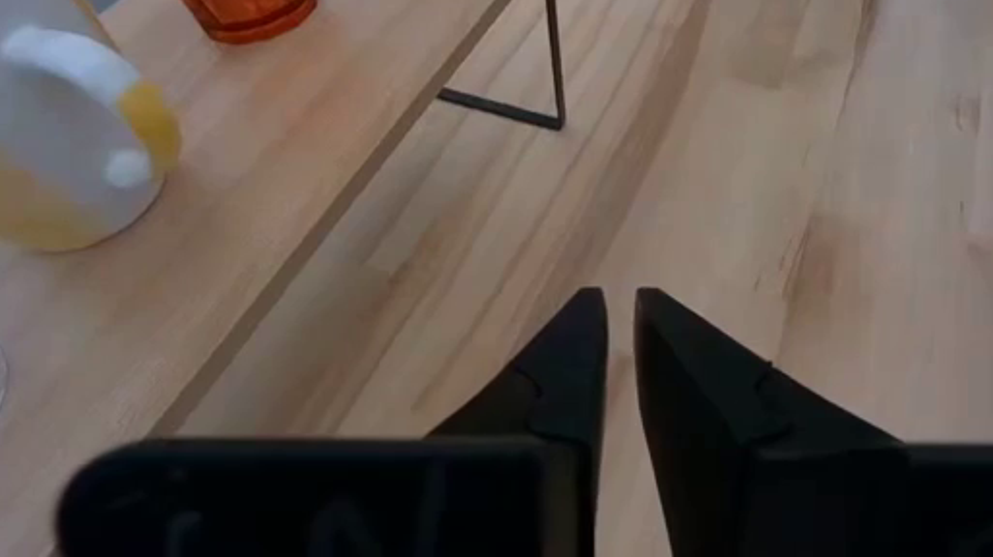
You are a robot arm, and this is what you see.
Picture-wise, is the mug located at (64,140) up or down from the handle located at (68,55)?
down
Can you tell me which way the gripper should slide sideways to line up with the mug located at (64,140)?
left
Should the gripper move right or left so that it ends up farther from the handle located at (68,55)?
right
